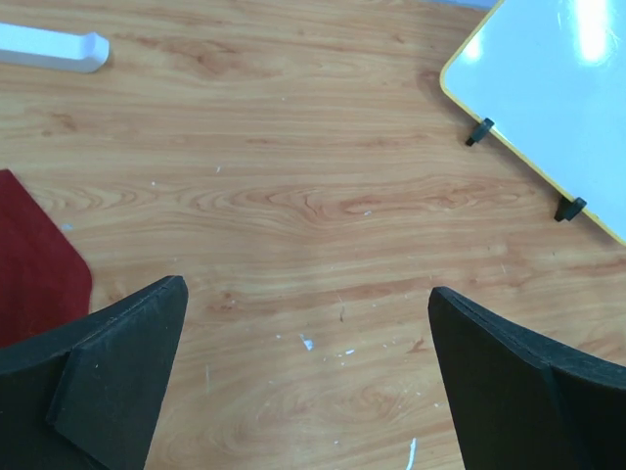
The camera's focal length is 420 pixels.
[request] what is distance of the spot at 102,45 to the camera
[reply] 40.0 centimeters
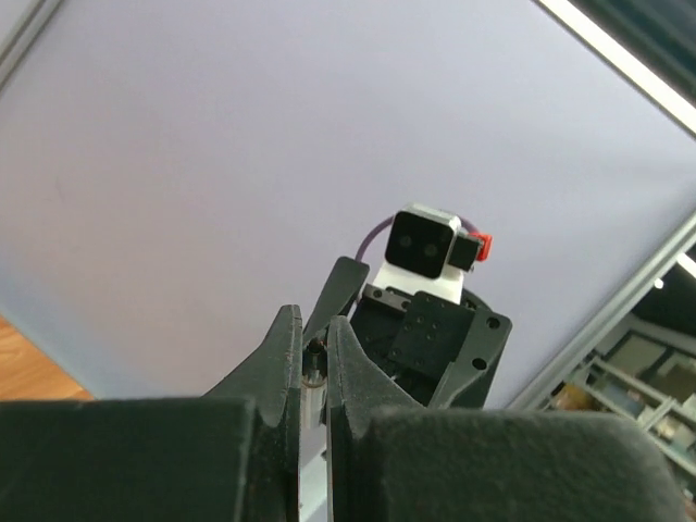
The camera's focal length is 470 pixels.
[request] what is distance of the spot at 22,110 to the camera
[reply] 76.9 centimeters
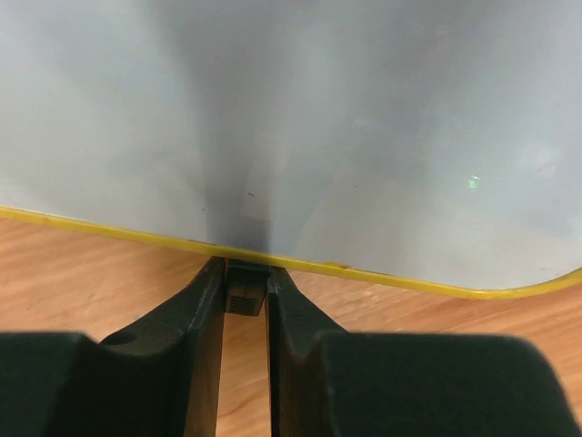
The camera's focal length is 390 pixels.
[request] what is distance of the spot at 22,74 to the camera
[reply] 11.8 centimeters
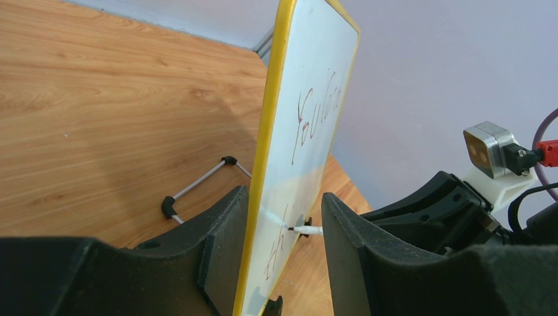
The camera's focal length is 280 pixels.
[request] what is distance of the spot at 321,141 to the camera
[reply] 33.1 centimeters
